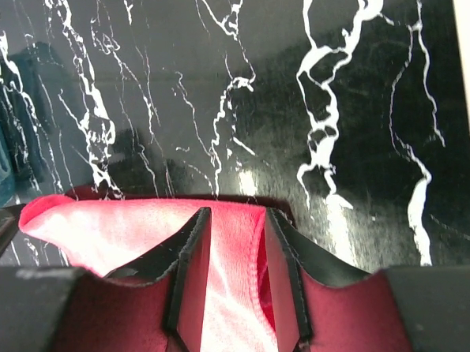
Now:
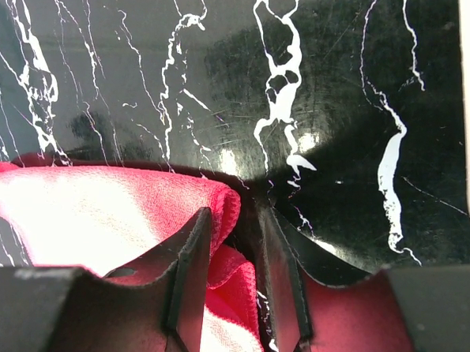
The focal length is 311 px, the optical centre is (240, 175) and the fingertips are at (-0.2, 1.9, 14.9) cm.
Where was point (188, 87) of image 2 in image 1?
[237, 136]
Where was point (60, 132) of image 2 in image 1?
[115, 170]
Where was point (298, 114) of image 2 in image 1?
[336, 161]
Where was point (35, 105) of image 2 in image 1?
[93, 146]
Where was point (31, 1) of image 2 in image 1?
[96, 62]
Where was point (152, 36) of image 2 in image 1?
[206, 94]
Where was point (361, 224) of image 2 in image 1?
[394, 254]
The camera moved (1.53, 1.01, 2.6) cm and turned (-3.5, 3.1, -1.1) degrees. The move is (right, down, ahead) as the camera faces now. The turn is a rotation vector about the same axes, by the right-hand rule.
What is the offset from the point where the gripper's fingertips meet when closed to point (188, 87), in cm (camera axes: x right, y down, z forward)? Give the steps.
Same point in image 1: (237, 136)
Lens distortion: small
With the camera's turn undone = (237, 136) rotated by (3.5, -3.1, 1.1) degrees = (221, 116)
Disparity in x = 221 - 188 = 33 px
Pixels from centre = 221 - 240 = -19 px
Depth = (focal length * move right - pixels from centre * move ahead) / disparity = (311 * 1.53 - (-19) * 2.6) / 33 = (475.83 - (-49.4)) / 33 = 525.23 / 33 = 15.9 cm
Right of the camera = (x - centre x) * depth / focal length = (188 - 240) * 15.9 / 311 = -2.7 cm
Down from the camera = (y - centre y) * depth / focal length = (87 - 175) * 15.9 / 311 = -4.5 cm
Offset = (right, down, depth) - fingertips = (-2.7, -4.5, 15.9) - (-0.2, 1.9, 14.9) = (-2.5, -6.4, 1.0) cm
Would the fingertips close on that exact spot? no
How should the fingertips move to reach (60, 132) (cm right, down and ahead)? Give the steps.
Same point in image 1: (115, 170)
Lens distortion: small
With the camera's turn undone = (115, 170) rotated by (3.5, -3.1, 1.1) degrees = (95, 148)
Disparity in x = 95 - 60 = 35 px
Pixels from centre = 95 - 240 = -145 px
Depth = (focal length * move right - pixels from centre * move ahead) / disparity = (311 * 1.53 - (-145) * 2.6) / 35 = (475.83 - (-377)) / 35 = 852.83 / 35 = 24.4 cm
Right of the camera ≈ -14.4 cm
Down from the camera ≈ -3.4 cm
Offset = (right, down, depth) - fingertips = (-14.4, -3.4, 24.4) - (-0.2, 1.9, 14.9) = (-14.2, -5.3, 9.5) cm
Would the fingertips close on that exact spot? no
